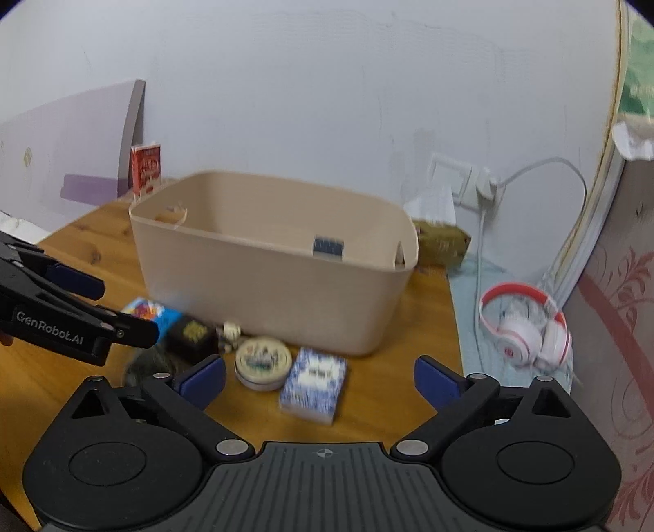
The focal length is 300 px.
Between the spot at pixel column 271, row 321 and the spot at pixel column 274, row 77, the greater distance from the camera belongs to the spot at pixel column 274, row 77.
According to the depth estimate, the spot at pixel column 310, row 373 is 26.1 cm from the camera.
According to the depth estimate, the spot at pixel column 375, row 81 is 51.2 cm from the camera.
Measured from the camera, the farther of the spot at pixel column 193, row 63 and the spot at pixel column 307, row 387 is the spot at pixel column 193, row 63.
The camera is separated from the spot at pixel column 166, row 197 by 32.8 cm.
